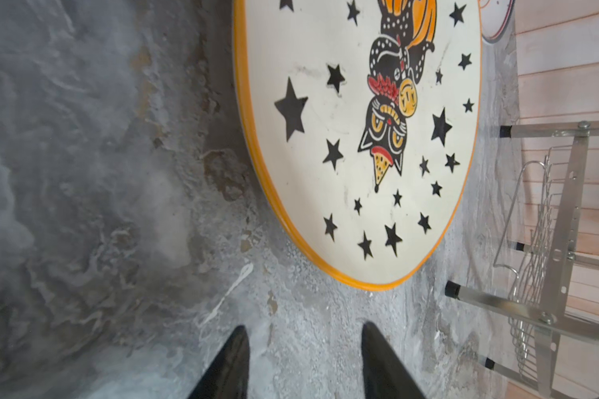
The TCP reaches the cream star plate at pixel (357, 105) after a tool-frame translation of 29 millimetres right, 60 millimetres up and 82 millimetres forward.
